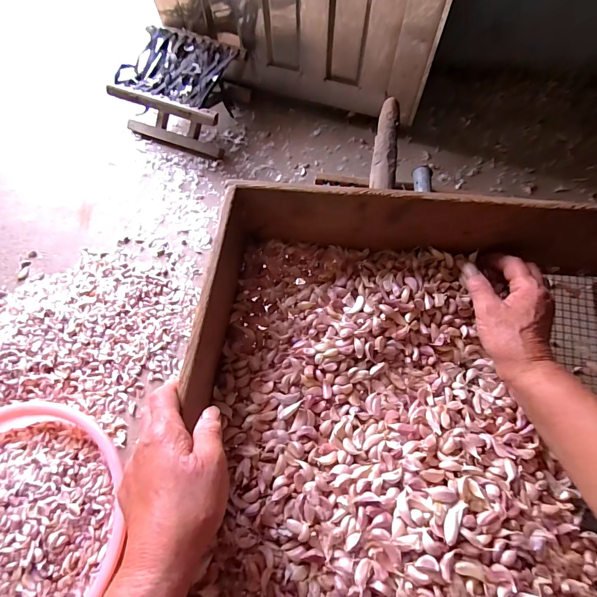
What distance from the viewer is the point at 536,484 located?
36.7 cm

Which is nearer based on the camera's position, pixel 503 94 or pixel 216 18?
pixel 216 18

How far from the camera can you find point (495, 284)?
0.454 metres

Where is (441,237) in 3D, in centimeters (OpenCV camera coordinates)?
(17.1, -7.3, 44.1)

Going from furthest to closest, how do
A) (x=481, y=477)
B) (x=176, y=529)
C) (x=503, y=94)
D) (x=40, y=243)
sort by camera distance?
(x=503, y=94), (x=40, y=243), (x=481, y=477), (x=176, y=529)

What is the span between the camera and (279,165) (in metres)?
0.954

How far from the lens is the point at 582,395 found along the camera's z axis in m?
0.311

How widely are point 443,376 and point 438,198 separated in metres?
0.199

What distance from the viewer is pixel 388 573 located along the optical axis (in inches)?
12.69

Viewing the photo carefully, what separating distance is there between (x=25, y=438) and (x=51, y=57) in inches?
41.72

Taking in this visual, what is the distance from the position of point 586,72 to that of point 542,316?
3.290 feet

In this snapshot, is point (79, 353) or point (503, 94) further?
point (503, 94)

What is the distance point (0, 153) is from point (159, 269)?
1.911ft

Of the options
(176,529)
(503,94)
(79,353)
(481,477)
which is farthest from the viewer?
(503,94)

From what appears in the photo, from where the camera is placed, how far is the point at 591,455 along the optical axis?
0.959ft

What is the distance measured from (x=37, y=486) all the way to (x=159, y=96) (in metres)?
0.822

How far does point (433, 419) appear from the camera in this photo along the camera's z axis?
1.255ft

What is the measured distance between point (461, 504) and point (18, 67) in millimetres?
1433

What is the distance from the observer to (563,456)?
0.315 m

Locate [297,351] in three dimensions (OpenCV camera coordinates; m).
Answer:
(-0.002, 0.062, 0.427)

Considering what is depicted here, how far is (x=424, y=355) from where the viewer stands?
0.430 m

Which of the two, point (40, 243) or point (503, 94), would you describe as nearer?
point (40, 243)

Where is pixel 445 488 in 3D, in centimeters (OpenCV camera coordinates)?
(13.9, 17.9, 34.6)
